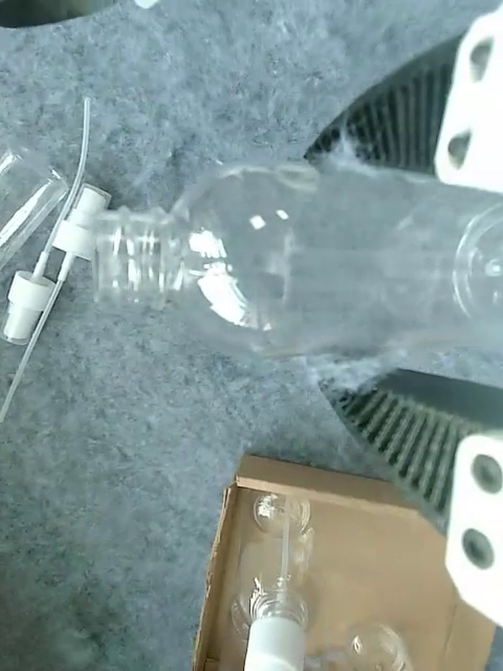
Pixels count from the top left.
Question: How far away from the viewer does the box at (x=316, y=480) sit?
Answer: Around 0.272 m

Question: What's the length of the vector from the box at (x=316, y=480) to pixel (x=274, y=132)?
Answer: Around 0.204 m

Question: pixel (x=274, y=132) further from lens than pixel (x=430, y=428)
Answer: Yes

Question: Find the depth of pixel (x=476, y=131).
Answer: Around 0.067 m

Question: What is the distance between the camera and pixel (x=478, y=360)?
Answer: Around 0.282 m

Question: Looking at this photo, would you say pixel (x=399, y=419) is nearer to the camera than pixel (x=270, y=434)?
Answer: Yes

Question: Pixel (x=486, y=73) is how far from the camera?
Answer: Around 0.067 m

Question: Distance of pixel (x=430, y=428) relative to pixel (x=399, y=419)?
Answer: Around 0.009 m

